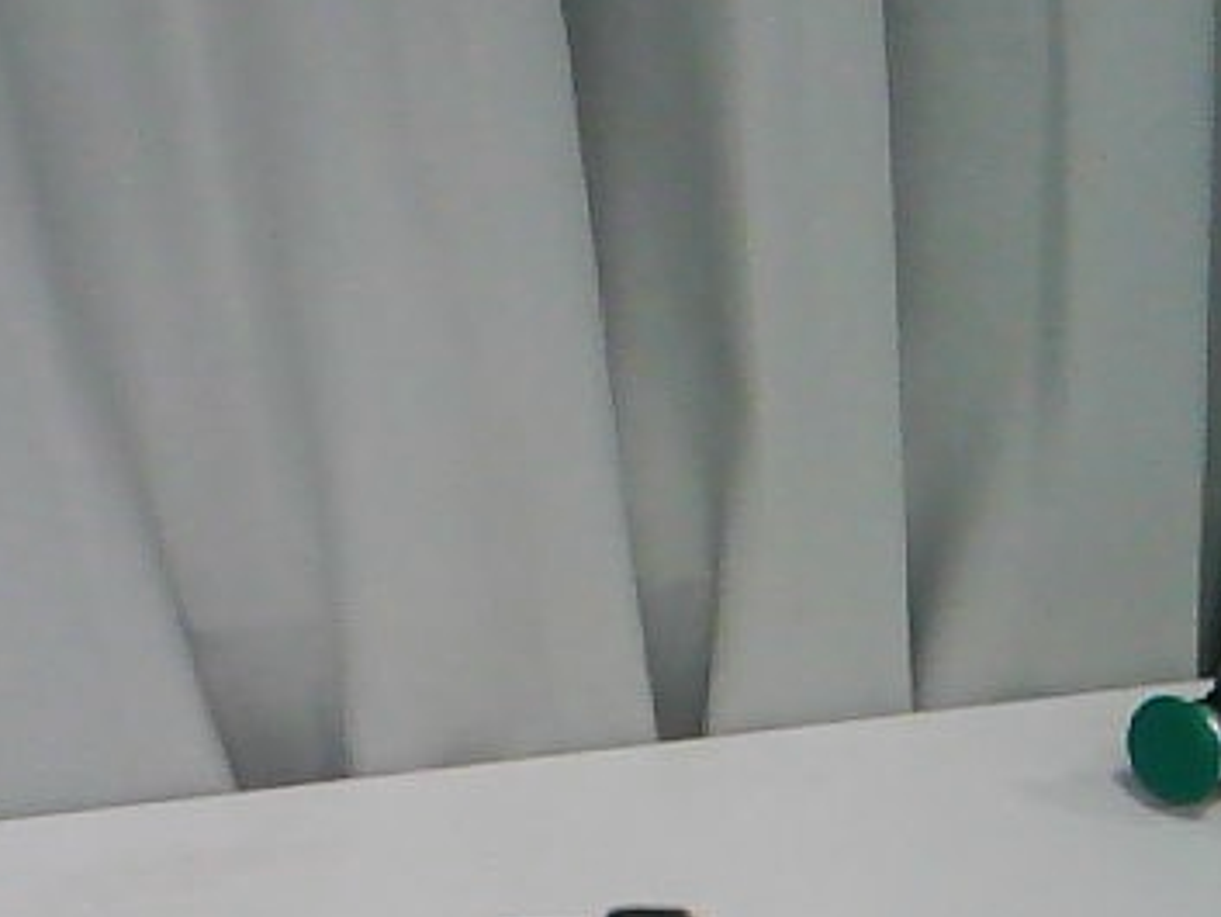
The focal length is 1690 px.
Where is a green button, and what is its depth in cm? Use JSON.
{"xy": [1177, 742], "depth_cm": 57.2}
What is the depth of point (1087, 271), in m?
0.606
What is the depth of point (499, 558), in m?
0.633
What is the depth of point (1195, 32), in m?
0.578
